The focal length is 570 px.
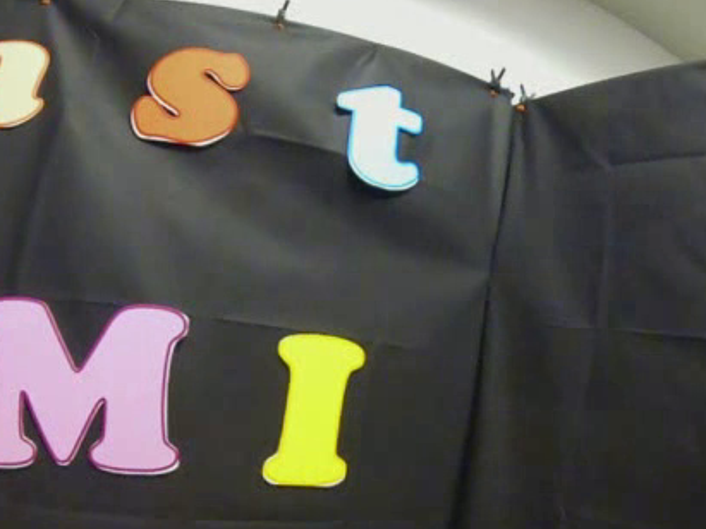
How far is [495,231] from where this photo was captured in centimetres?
123.6

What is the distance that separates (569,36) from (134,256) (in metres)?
1.731

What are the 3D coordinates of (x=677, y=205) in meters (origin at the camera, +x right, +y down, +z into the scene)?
(0.565, -0.157, 0.860)

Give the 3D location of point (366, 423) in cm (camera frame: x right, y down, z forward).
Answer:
(2.6, 33.4, 98.4)

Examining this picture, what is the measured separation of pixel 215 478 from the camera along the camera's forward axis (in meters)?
0.847

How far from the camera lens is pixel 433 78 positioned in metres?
1.272

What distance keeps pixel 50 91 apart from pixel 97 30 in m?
0.198

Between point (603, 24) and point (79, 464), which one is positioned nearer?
point (79, 464)

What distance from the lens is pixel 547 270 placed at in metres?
1.061

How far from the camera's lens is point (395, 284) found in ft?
3.538

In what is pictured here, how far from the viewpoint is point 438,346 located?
1088mm

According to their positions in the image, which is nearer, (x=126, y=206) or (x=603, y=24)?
(x=126, y=206)

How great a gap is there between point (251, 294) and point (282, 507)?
1.428 feet

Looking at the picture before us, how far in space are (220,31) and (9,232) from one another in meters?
0.629

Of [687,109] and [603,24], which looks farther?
[603,24]

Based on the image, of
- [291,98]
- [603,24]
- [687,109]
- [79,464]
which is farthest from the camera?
[603,24]

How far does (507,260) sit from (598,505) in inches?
23.89

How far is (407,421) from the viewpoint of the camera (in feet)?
3.347

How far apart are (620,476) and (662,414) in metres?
0.137

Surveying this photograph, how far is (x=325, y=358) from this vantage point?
38.54 inches

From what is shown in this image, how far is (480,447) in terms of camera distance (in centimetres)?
102.5

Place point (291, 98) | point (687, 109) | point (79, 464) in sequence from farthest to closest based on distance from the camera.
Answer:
point (291, 98) > point (687, 109) > point (79, 464)

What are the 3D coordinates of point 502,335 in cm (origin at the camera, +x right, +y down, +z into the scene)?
(30.8, 15.8, 109.9)
